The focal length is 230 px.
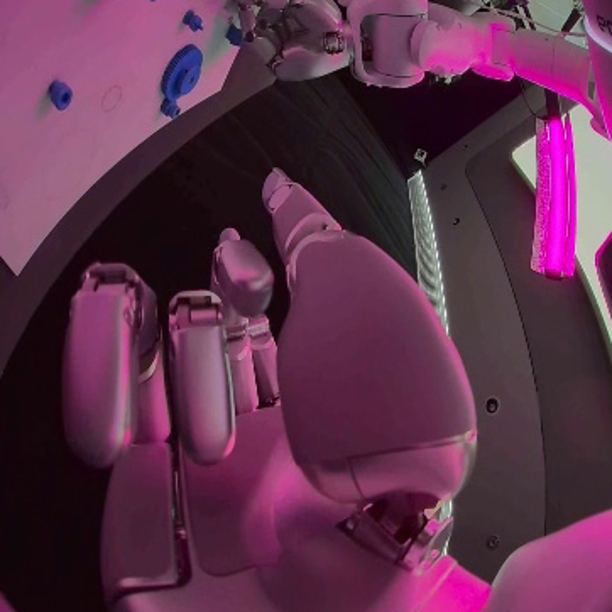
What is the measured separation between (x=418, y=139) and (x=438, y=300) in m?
1.841

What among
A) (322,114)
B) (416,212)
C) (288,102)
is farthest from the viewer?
(416,212)

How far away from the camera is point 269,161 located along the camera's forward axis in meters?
0.904

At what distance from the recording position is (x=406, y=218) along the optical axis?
85.31 inches

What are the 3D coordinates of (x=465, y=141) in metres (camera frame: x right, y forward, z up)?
(2.066, 2.168, 1.601)

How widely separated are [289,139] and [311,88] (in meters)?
0.817

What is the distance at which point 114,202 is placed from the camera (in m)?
0.245

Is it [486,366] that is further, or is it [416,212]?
[416,212]

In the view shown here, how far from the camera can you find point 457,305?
4.905 feet

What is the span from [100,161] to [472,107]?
3.514 meters

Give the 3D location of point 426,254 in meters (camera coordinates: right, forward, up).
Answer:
(1.126, 1.928, 0.360)

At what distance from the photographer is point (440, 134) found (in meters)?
2.282

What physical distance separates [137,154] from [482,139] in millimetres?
3255

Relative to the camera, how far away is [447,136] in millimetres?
2275

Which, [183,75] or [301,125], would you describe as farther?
[301,125]

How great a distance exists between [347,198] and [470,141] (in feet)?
7.357

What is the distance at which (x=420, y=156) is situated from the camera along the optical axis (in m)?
2.511

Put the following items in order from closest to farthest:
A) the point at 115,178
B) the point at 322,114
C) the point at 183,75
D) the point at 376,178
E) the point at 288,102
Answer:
the point at 183,75 < the point at 115,178 < the point at 288,102 < the point at 322,114 < the point at 376,178

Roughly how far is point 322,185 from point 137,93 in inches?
43.25

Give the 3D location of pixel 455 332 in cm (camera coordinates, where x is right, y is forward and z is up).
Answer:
(104.8, 141.4, -17.0)

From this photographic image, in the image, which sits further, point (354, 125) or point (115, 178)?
point (354, 125)

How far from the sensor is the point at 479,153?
6.309 ft

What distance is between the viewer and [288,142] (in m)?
1.042
